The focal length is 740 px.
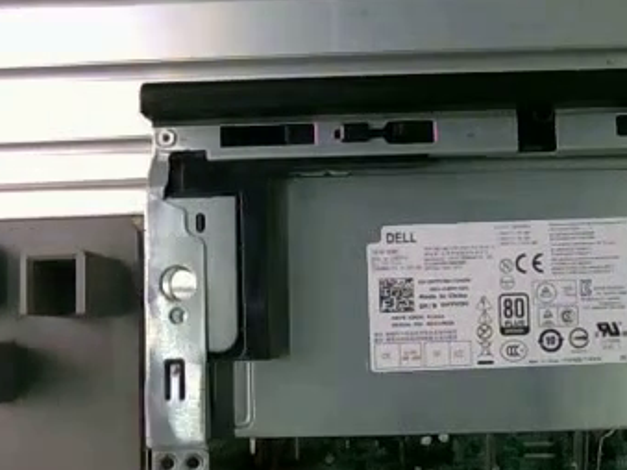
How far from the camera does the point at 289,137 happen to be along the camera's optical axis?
8.41 inches

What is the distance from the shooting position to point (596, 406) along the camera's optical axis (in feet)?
0.66

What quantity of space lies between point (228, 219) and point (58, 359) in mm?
213

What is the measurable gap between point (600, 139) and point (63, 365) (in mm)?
289

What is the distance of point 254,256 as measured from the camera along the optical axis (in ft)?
0.69

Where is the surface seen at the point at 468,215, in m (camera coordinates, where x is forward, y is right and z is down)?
(0.213, 0.046, -0.006)

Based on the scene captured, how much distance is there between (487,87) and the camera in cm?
20.4

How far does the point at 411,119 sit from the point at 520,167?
35 mm

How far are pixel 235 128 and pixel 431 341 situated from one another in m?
0.08

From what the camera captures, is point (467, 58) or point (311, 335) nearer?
point (311, 335)

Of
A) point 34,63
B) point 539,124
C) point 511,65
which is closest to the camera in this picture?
point 539,124

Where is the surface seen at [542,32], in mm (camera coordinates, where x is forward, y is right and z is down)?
(378, 119, -105)

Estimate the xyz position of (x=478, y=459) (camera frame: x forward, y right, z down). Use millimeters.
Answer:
(337, 78, 107)

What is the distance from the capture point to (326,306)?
21.5cm

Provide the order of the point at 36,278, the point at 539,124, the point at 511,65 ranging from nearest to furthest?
the point at 539,124, the point at 36,278, the point at 511,65

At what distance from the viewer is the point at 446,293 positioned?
211mm

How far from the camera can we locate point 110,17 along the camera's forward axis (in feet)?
1.34

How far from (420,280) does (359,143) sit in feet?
0.14

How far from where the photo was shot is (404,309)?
212 millimetres

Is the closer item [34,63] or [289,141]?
[289,141]

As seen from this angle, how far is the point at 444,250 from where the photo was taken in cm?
21.2

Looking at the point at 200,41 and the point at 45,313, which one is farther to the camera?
the point at 200,41

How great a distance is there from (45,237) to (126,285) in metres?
0.05
